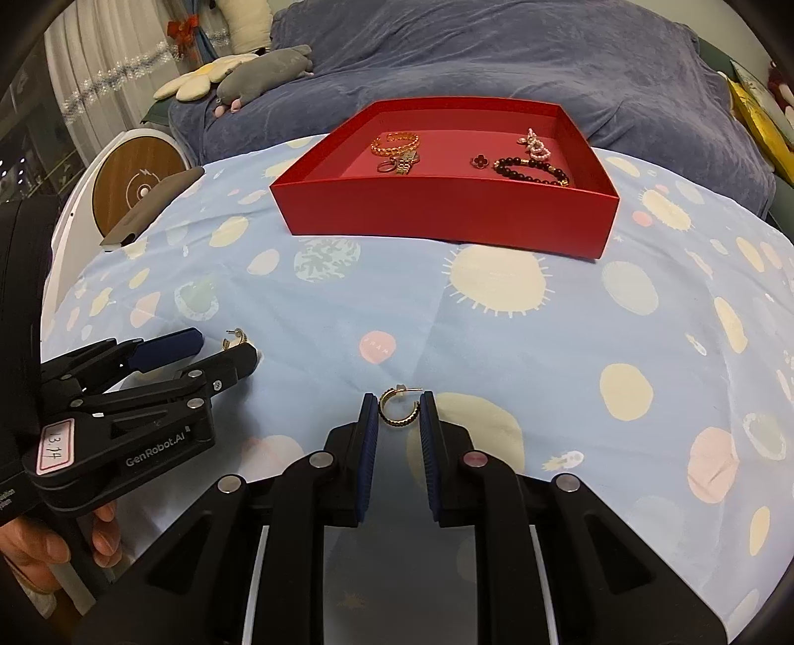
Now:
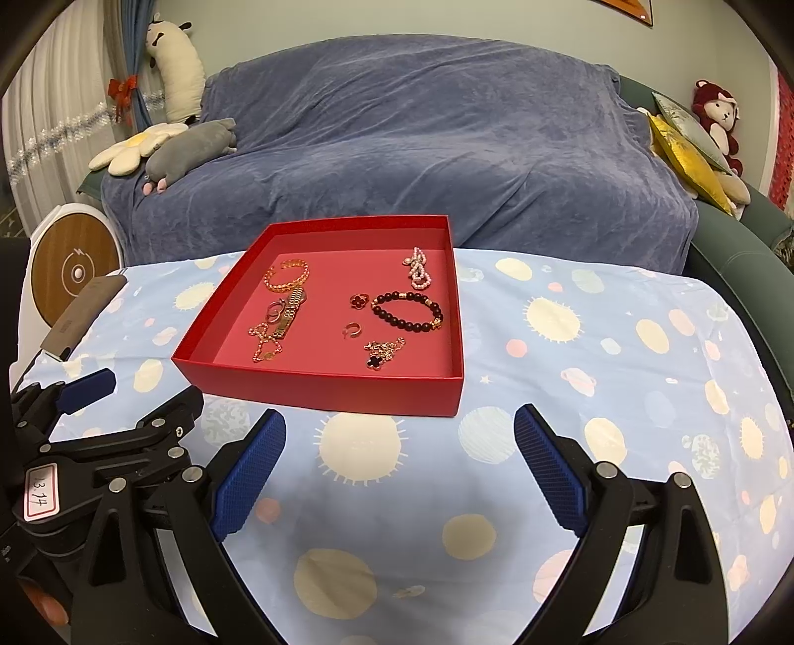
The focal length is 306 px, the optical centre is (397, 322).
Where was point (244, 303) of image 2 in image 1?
[348, 164]
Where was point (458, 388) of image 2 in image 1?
[610, 212]
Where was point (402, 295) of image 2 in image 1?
[524, 162]
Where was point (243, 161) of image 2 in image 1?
[323, 80]
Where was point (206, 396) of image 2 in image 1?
[302, 237]
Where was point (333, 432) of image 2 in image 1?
[465, 263]
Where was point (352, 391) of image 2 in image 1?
[498, 206]
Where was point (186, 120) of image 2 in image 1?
[257, 52]
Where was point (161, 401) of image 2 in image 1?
[242, 250]
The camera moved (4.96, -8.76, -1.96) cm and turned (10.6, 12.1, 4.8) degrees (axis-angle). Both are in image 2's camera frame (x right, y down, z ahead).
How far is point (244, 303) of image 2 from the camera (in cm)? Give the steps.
Same point in image 1: (348, 164)
Lens distortion: too large to triangulate
Estimated depth ≈ 32.8 cm
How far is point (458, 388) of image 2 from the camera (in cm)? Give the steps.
Same point in image 1: (610, 212)
Lens distortion: too large to triangulate
Estimated depth ≈ 19.2 cm
